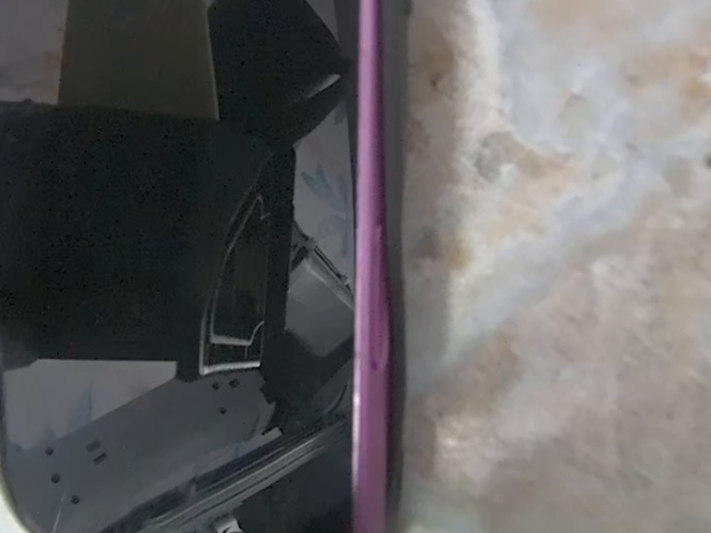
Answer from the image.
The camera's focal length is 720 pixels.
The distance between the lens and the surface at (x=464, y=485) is 0.107 m.
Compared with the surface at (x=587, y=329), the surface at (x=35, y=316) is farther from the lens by 0.021 m.
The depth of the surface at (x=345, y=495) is 0.105 m.
